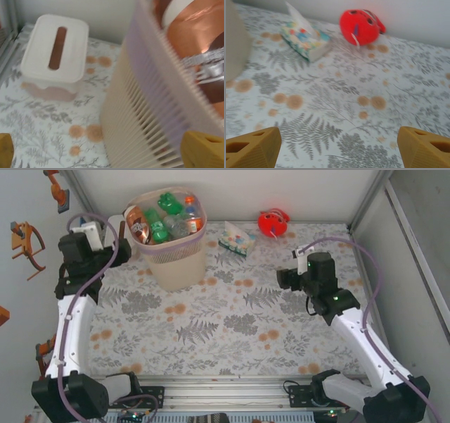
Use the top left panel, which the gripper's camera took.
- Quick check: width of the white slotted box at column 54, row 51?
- 4.9 inches
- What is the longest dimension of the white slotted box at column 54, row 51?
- 8.1 inches
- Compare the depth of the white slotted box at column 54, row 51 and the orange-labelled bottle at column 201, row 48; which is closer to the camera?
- the orange-labelled bottle
